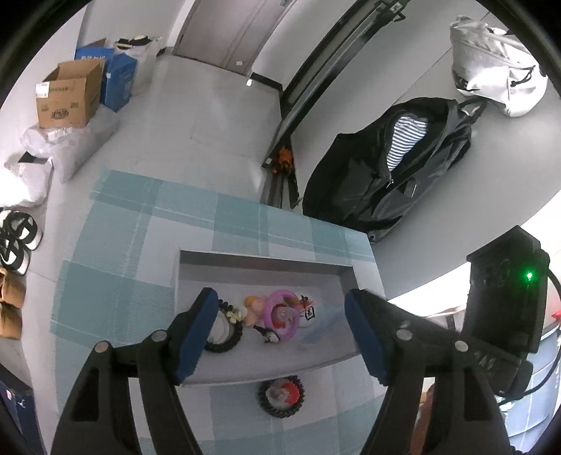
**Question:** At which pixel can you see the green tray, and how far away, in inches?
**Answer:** No green tray visible.

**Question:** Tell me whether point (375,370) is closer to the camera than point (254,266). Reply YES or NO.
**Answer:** YES.

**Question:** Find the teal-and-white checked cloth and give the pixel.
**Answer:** (147,245)

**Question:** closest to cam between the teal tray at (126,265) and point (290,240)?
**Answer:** Not visible.

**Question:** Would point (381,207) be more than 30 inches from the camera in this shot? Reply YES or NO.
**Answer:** NO.

